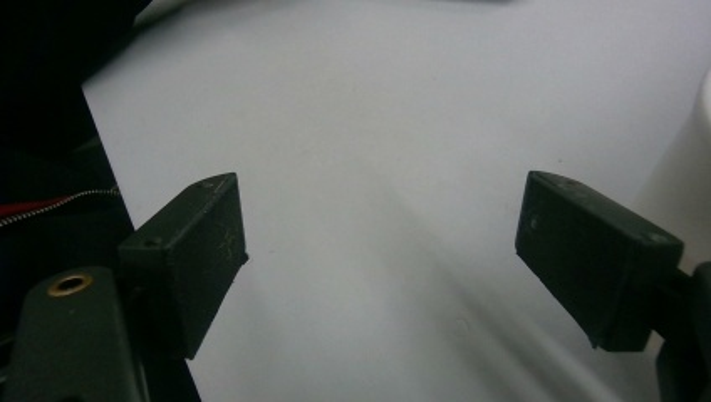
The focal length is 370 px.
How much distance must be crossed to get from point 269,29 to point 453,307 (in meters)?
0.253

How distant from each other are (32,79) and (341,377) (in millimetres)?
351

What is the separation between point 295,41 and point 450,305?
219 millimetres

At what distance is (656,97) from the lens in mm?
167

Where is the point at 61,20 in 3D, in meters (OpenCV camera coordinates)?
(-0.238, -0.146, 0.293)

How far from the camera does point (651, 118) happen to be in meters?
0.162

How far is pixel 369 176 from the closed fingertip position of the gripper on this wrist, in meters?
0.075

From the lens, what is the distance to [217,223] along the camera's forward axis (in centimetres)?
8.6

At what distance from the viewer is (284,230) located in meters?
0.181

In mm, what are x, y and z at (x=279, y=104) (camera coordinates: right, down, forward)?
(-49, -62, 235)

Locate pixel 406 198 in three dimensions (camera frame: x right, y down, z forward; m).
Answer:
(0.024, -0.001, 0.173)

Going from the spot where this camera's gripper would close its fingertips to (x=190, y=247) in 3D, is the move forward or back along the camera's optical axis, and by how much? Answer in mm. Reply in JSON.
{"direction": "back", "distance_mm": 39}

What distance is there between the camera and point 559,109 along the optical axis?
0.177m

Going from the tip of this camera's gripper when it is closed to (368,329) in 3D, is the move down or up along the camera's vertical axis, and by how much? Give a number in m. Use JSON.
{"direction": "down", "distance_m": 0.045}

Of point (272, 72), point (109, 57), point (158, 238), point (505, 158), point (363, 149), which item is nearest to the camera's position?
point (158, 238)

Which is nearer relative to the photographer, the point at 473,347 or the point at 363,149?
the point at 473,347

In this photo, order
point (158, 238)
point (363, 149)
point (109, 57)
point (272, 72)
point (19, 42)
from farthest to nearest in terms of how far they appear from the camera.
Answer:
point (109, 57) → point (19, 42) → point (272, 72) → point (363, 149) → point (158, 238)

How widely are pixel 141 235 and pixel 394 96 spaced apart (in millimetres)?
169

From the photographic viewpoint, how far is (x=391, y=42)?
239 millimetres

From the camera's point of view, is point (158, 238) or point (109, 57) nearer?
point (158, 238)

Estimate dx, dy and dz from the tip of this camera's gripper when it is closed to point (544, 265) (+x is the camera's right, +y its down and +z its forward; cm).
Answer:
(4.0, 1.0, -1.8)

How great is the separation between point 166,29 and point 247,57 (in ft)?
0.393

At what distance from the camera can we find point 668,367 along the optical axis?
0.213 ft

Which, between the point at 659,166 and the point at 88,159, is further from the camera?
the point at 88,159

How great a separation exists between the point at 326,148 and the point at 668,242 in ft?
0.526

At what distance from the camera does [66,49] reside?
0.306 m

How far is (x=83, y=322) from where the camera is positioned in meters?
0.057
